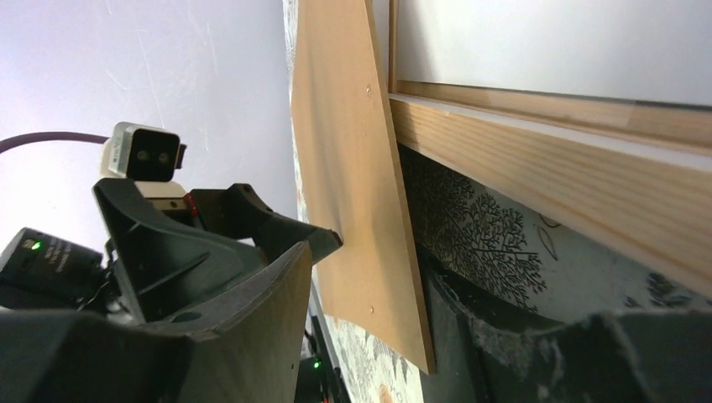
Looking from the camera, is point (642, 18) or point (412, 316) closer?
point (642, 18)

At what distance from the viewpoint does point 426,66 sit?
0.436 ft

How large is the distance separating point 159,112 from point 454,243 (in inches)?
23.95

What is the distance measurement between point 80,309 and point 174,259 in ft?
0.400

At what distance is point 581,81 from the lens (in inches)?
2.87

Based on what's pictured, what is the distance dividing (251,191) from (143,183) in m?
0.089

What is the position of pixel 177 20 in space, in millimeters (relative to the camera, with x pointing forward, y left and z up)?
(553, 280, 285)

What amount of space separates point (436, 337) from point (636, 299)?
4.6 centimetres

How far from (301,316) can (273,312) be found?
0.137ft

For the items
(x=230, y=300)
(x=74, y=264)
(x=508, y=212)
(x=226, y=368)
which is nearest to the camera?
(x=226, y=368)

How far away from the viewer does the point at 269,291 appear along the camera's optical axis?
92mm

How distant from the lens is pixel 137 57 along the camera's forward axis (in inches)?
21.91

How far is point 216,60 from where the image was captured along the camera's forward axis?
59.0 cm

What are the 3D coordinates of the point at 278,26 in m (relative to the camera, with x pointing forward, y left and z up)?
(0.597, 0.134, 0.297)

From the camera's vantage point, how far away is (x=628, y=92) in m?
0.064

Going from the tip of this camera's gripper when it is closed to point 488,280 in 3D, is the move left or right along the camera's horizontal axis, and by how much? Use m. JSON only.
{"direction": "right", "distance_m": 0.045}

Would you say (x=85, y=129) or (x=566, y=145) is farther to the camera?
(x=85, y=129)

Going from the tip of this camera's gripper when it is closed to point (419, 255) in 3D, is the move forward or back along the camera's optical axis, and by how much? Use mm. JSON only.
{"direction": "back", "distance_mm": 23}

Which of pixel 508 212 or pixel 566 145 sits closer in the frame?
pixel 566 145

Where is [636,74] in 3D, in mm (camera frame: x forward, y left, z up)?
(63, -48, 23)

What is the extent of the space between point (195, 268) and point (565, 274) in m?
0.192

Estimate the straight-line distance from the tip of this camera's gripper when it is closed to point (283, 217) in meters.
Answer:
0.169

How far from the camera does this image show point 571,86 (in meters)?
0.075

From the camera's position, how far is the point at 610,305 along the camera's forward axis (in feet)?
0.260

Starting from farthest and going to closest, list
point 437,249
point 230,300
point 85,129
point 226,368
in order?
point 85,129 → point 437,249 → point 230,300 → point 226,368

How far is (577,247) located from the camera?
0.086 meters

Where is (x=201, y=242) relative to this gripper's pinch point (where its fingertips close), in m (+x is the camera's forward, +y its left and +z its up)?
(0.060, 0.091, -0.003)
